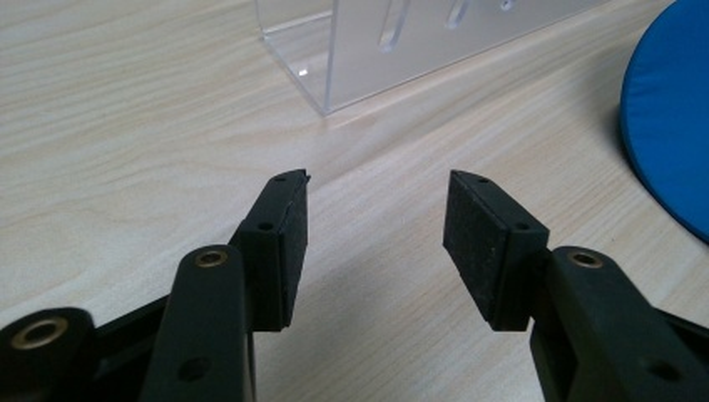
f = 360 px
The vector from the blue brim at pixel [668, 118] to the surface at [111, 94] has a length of 26.5 cm.
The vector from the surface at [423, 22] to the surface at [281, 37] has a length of 7.9 cm.
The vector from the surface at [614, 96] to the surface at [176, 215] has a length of 23.8 cm.
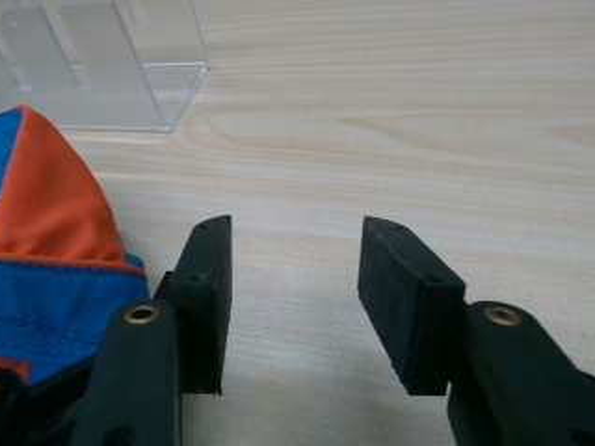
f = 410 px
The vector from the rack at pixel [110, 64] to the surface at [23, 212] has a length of 10.6 cm.
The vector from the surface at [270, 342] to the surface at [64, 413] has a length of 7.6 cm.
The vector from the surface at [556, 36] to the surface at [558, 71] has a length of 3.2 cm.
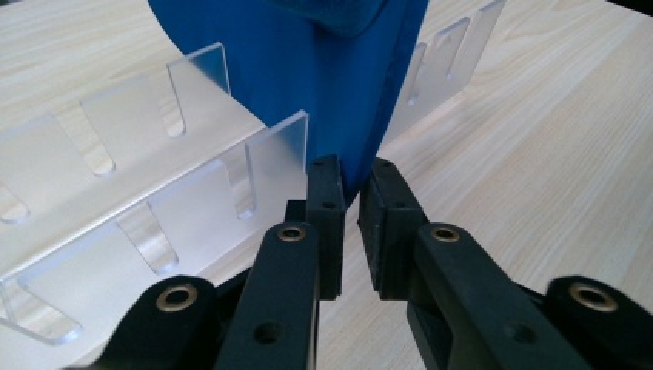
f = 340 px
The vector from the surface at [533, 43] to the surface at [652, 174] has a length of 14.5 cm.
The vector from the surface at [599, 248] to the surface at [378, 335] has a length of 13.2 cm.
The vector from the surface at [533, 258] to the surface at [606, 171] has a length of 8.9 cm.
